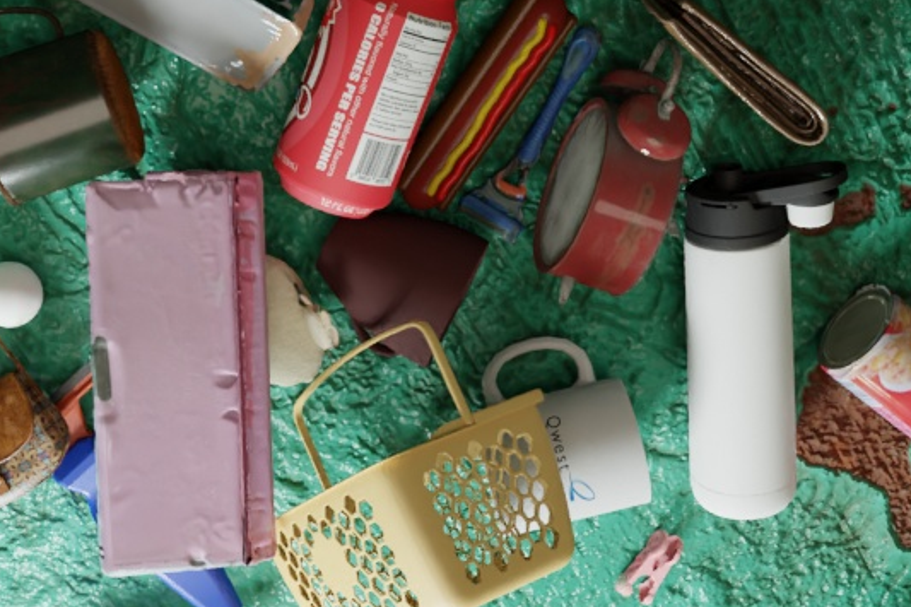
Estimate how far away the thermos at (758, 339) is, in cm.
99.0
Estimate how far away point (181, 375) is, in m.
0.86
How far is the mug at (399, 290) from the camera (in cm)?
96.7
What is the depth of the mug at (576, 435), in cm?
100.9
